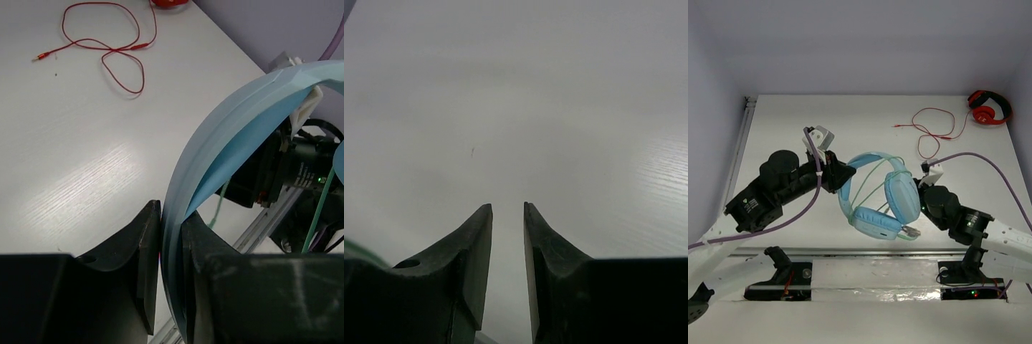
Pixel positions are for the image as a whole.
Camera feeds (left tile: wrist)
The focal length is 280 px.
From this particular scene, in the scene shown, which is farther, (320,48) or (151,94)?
(320,48)

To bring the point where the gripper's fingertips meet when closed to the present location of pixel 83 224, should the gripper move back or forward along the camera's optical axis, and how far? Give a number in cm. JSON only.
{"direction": "forward", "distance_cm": 29.7}

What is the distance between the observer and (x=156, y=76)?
62.8 cm

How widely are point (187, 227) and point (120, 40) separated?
25.02 inches

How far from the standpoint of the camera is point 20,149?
1.531 ft

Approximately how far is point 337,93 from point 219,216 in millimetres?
449

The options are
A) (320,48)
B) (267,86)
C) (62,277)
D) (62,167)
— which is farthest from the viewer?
(320,48)

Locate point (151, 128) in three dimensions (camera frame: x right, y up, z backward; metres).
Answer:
(-0.041, 0.086, -0.564)

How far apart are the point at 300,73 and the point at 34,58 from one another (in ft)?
1.874

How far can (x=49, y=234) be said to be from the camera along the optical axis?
1.397ft

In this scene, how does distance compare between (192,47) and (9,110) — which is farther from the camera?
(192,47)

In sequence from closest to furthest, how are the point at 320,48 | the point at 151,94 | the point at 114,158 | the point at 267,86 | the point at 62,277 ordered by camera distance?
1. the point at 62,277
2. the point at 267,86
3. the point at 114,158
4. the point at 151,94
5. the point at 320,48

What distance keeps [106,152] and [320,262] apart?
0.500 metres

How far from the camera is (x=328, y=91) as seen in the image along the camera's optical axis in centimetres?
69.0

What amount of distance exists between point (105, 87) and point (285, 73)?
0.514 metres

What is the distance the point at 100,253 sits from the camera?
0.262 ft

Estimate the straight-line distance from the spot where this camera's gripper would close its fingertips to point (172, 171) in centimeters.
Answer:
38.8

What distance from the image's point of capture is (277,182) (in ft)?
0.963

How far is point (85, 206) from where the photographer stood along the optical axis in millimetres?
460

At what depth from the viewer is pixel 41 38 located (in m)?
0.573

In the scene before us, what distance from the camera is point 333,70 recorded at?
0.107 metres

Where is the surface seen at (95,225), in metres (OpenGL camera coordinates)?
(-0.123, -0.087, -0.451)

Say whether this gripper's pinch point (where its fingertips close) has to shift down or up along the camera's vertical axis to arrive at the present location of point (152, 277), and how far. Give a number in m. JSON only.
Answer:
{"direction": "down", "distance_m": 0.022}

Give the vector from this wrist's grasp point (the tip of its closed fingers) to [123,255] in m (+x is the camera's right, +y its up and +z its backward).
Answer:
(-0.013, -0.005, 0.071)

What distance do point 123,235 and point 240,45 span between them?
814 millimetres

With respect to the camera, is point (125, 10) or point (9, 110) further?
point (125, 10)

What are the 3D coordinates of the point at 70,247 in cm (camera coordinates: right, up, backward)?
(-15.3, -11.4, -42.6)
